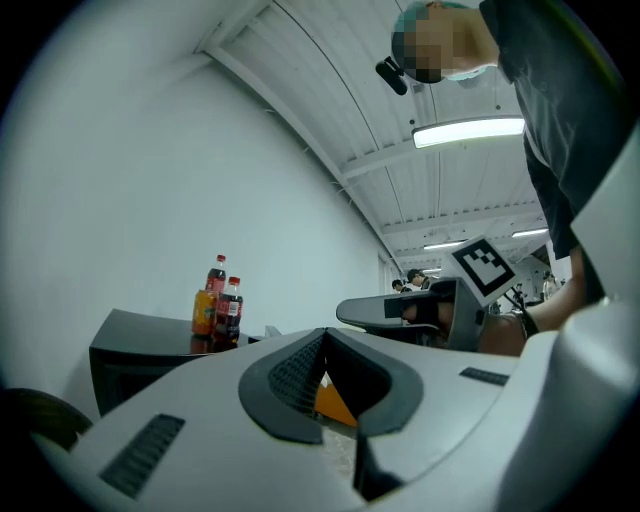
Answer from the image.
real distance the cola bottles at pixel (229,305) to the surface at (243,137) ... 1.2 metres
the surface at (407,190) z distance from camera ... 2.2 metres
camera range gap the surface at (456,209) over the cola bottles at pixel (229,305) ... 2.0 metres
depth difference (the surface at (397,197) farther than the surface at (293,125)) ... 1.2 metres
